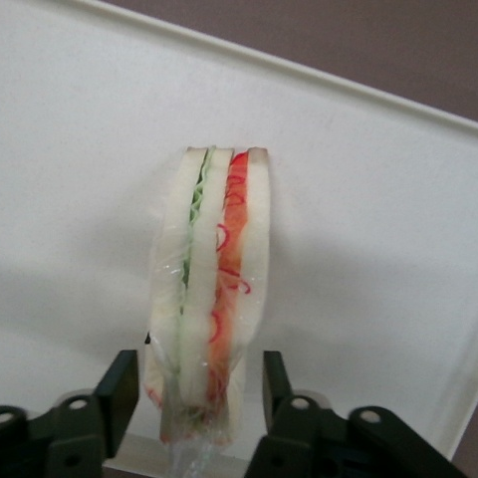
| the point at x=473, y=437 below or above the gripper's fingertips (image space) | below |
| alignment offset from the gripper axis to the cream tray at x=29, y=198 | 0.105 m to the left, 0.068 m up |
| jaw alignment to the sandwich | 0.003 m to the right, 0.034 m up |
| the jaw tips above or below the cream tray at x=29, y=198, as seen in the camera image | below |
